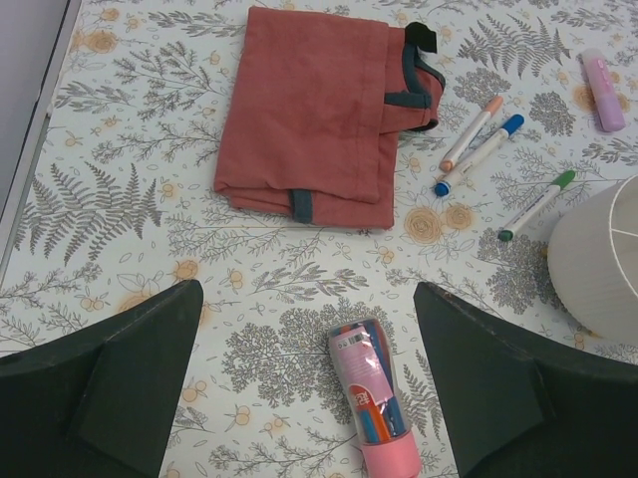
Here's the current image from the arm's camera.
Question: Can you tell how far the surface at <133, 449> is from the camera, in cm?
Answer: 9.5cm.

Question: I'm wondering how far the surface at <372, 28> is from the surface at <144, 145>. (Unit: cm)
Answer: 27.4cm.

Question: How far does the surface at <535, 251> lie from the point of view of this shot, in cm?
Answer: 40.2cm.

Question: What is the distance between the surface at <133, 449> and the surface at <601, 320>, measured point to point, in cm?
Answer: 37.9cm.

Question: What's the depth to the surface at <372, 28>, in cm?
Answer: 42.6cm.

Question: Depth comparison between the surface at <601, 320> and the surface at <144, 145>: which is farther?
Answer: The surface at <144, 145>.

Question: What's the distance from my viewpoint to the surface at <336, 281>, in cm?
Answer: 36.7cm.

